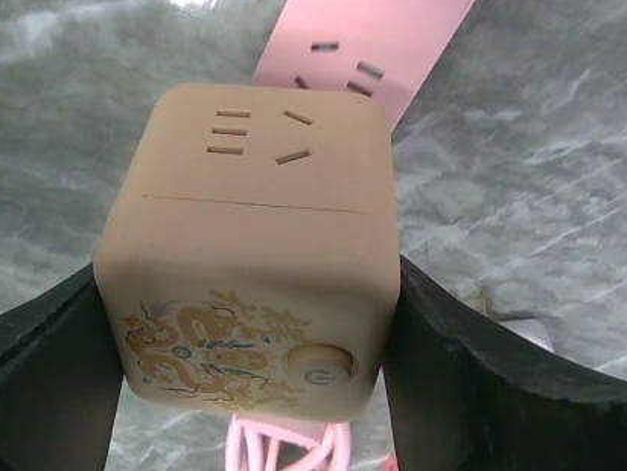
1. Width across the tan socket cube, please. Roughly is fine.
0.05 meters
